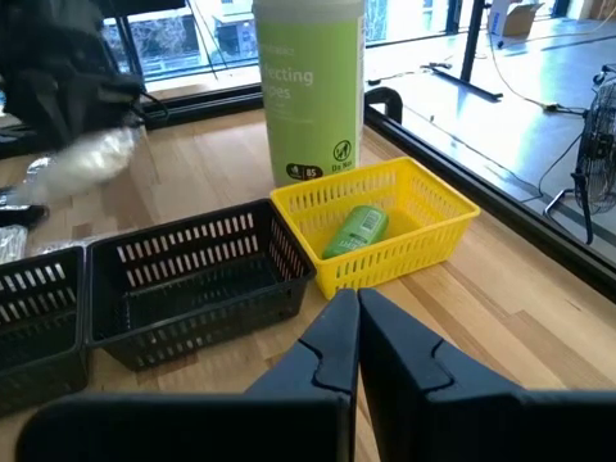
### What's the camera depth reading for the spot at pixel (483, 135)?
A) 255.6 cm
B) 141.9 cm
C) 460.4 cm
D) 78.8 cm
A

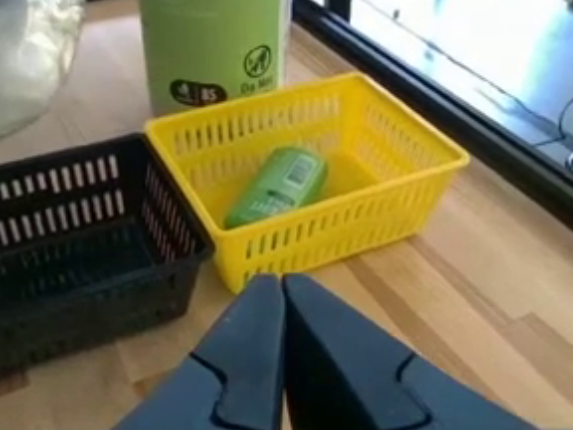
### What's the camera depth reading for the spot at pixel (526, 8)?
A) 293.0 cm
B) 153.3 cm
A

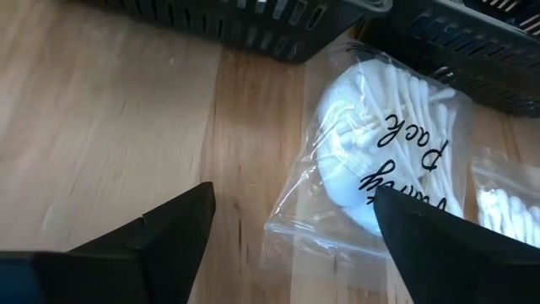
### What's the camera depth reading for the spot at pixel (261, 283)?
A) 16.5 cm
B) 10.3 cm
B

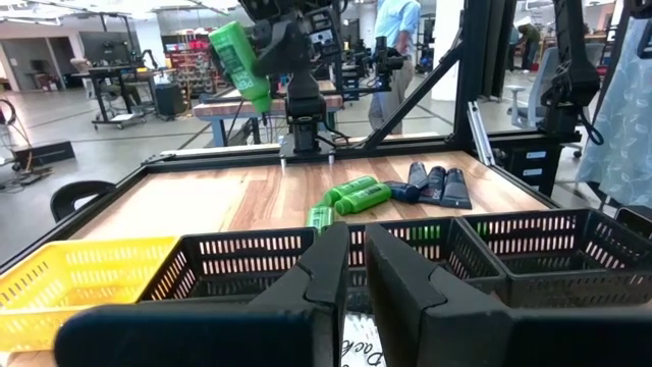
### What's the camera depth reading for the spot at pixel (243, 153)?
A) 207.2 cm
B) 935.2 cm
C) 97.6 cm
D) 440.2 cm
C

